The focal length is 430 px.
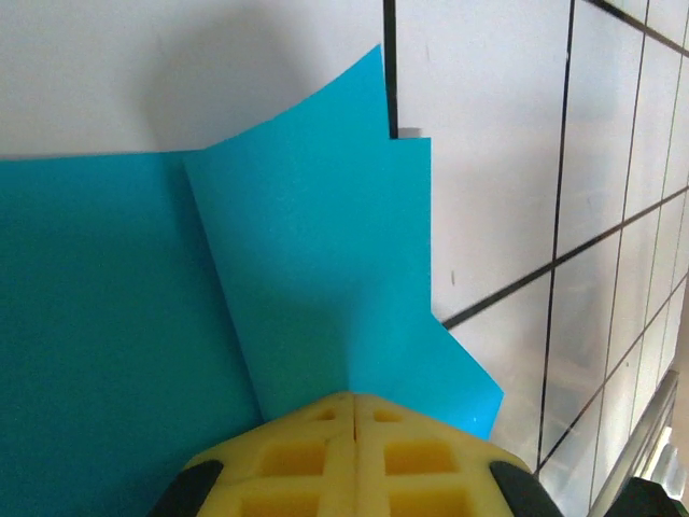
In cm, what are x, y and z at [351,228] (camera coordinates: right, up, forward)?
(0.2, 0.6, 8.3)

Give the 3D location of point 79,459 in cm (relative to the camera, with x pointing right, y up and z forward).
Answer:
(-3.6, -2.7, 5.8)

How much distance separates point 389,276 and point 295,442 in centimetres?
4.0

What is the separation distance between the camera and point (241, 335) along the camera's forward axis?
0.071 metres

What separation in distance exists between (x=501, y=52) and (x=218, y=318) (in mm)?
108

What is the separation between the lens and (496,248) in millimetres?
136

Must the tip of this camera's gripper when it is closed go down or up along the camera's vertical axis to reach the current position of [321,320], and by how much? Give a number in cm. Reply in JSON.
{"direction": "up", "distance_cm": 2.3}

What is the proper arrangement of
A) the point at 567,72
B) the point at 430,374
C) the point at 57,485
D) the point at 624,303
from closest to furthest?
the point at 57,485 → the point at 430,374 → the point at 567,72 → the point at 624,303

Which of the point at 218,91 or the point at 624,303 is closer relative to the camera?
the point at 218,91

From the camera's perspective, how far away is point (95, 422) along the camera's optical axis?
5.9 centimetres

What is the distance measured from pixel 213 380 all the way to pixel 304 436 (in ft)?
0.059

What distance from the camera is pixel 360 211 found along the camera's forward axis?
85mm

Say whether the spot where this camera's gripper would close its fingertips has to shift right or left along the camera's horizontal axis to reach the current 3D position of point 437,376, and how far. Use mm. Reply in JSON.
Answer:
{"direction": "right", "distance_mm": 23}

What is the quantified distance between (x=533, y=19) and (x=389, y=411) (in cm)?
12.6

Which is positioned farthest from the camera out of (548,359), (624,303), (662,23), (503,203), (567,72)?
(624,303)

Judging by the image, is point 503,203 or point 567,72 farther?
point 567,72

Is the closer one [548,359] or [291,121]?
[291,121]

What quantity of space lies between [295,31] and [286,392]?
64mm

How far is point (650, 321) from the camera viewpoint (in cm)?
34.8

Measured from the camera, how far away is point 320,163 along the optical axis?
0.076 metres

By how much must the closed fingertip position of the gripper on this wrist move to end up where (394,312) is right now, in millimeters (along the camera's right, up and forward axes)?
(10, 22, 3)

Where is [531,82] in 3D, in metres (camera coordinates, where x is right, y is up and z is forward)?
(0.061, 0.058, 0.136)

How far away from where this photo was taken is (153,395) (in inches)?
2.51

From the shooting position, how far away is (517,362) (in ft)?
0.532

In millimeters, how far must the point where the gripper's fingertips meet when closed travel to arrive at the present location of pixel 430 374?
26

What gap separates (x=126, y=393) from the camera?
0.200 ft

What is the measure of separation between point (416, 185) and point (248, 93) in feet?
0.144
